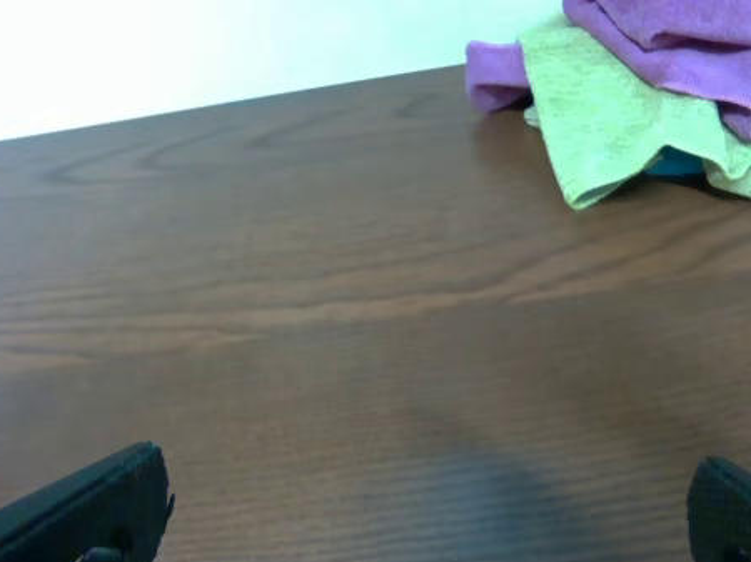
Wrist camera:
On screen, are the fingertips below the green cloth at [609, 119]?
Yes

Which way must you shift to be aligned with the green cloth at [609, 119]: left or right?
Right

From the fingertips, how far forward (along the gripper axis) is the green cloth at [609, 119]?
0.303 metres

